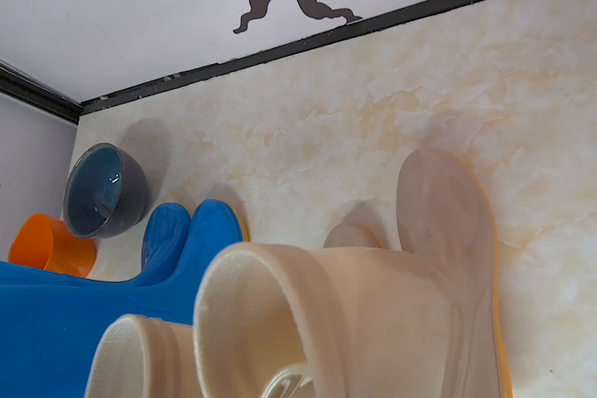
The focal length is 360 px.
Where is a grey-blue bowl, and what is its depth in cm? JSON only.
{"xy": [105, 188], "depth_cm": 60.4}
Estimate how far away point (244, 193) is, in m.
0.512
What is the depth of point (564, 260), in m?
0.337
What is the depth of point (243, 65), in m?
0.592
